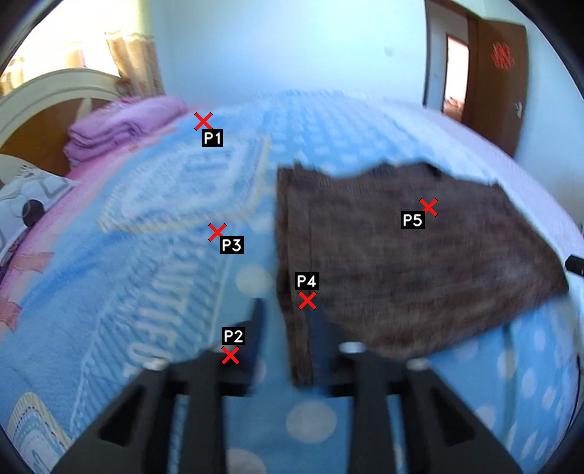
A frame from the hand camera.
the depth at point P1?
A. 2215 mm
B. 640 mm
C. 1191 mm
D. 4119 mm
B
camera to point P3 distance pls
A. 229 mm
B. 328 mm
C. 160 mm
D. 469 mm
A
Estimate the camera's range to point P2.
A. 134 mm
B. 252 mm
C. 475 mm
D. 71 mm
D
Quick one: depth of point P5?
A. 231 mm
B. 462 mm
A
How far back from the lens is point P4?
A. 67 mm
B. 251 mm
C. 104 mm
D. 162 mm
D
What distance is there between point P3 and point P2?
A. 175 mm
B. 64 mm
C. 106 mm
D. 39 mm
A
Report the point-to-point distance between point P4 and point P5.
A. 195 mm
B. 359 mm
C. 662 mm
A
